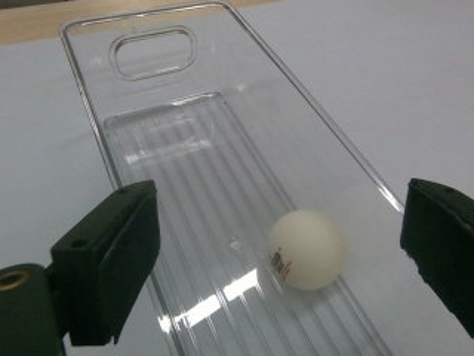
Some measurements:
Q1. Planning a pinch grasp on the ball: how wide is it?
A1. About 0.036 metres.

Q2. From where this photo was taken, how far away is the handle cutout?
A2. About 0.272 metres.

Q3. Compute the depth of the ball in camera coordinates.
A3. About 0.150 metres.

